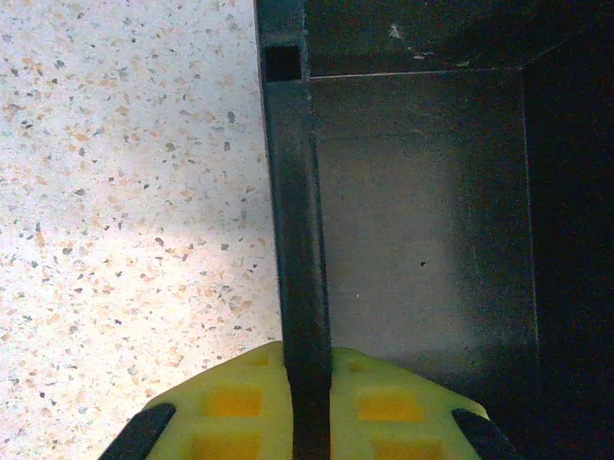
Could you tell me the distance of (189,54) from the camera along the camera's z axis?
0.481 feet

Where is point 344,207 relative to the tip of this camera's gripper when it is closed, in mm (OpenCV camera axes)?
(14, -43, 56)

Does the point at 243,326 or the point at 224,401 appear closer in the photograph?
the point at 224,401

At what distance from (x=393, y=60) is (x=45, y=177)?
0.466 ft

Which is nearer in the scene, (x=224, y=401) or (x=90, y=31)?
(x=224, y=401)

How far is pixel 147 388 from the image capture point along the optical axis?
150 mm

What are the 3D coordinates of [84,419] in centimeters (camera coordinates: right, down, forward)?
(-8.9, 7.6, 14.8)

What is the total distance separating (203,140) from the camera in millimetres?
148

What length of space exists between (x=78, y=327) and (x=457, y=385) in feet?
0.51

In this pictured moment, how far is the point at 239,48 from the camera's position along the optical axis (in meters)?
0.15

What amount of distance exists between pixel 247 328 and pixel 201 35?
11.8 centimetres

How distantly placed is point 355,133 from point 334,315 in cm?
7.4

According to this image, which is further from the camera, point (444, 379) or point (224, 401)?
point (444, 379)

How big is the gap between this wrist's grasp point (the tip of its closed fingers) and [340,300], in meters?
0.06

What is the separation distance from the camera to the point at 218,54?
148 millimetres

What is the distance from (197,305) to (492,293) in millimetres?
122

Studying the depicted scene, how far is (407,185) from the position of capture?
150 mm

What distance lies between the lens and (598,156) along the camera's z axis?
12.9cm

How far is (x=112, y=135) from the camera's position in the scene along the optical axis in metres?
0.14

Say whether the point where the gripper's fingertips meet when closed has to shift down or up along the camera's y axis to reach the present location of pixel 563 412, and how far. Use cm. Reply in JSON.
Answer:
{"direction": "down", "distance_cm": 3.9}

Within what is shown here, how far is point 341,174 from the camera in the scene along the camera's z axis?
148mm

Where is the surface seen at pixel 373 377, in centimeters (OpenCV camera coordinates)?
(1.3, 2.9, 7.3)

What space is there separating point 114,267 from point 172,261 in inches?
0.89

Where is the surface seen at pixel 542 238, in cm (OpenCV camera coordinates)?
(9.7, 0.4, 15.2)

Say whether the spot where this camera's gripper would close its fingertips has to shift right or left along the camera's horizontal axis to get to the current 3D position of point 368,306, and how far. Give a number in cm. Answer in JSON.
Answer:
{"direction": "right", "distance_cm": 2.4}
